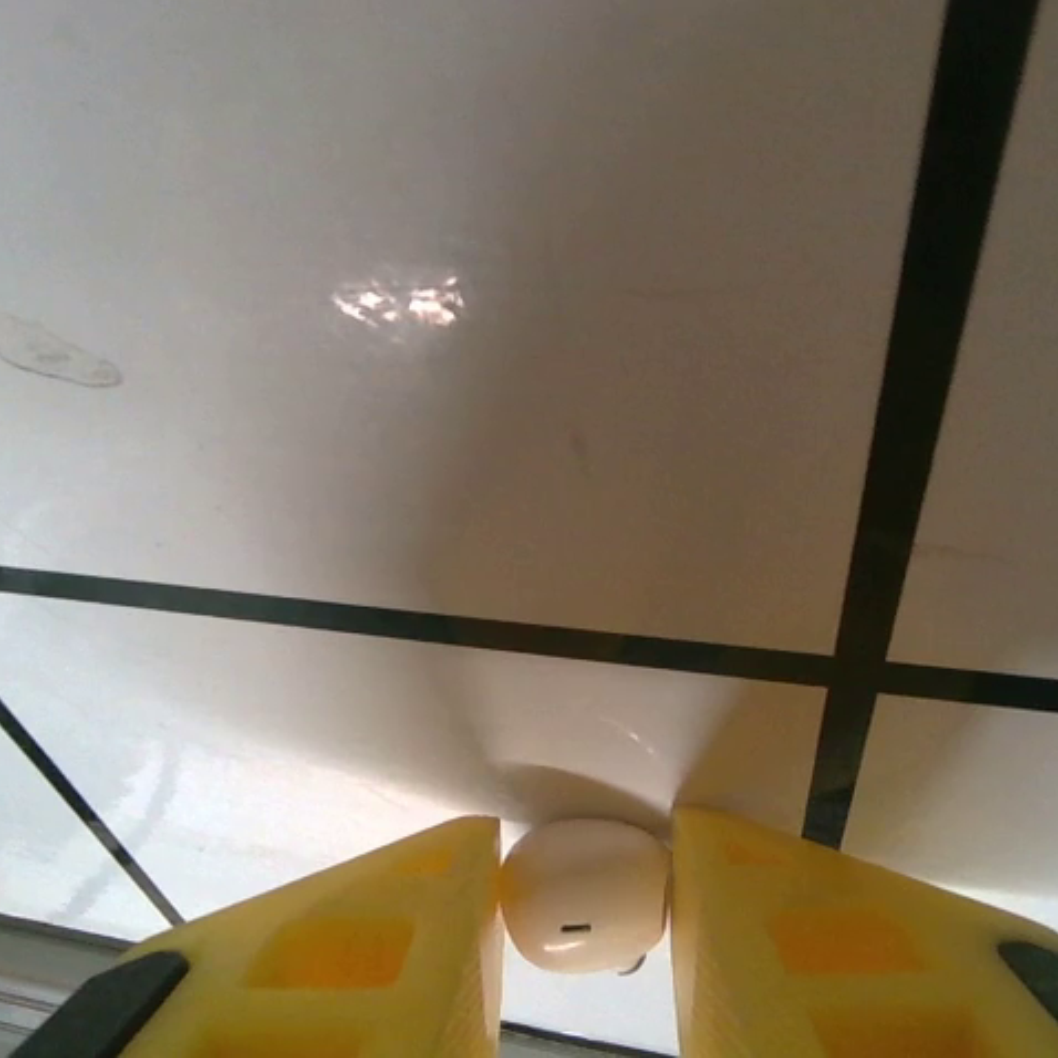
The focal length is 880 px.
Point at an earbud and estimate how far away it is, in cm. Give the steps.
Pixel: (589, 879)
Edges: (585, 820), (585, 972)
Size in the image = 972 - 820 = 152 px
True size ≈ 1.6 cm
Distance from the camera = focal length * true size / size in the image = 880 * 1.6 / 152 = 9.3 cm
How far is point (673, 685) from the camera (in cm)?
7.7
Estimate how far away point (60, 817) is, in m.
0.129
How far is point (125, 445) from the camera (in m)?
0.071
